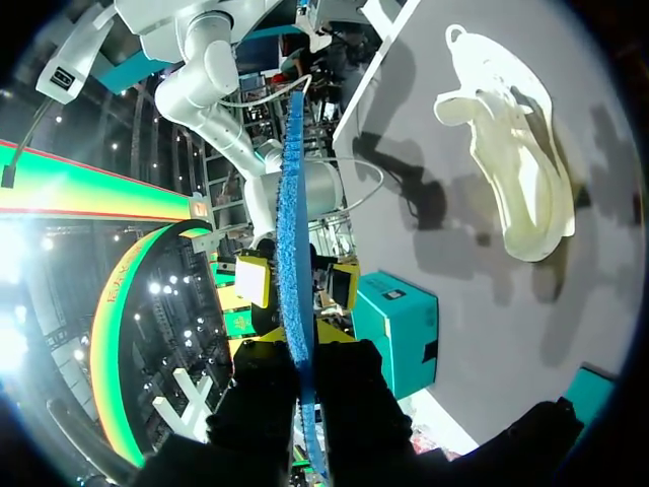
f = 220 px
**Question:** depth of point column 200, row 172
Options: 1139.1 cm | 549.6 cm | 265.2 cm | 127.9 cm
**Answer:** 549.6 cm

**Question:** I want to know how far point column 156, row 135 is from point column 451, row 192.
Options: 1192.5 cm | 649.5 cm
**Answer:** 649.5 cm

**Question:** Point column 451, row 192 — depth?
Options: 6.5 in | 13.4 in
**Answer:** 13.4 in

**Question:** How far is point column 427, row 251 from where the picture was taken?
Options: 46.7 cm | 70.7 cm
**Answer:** 46.7 cm

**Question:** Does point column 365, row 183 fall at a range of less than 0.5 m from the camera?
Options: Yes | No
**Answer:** No

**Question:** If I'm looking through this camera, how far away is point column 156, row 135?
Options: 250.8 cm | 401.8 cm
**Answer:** 401.8 cm

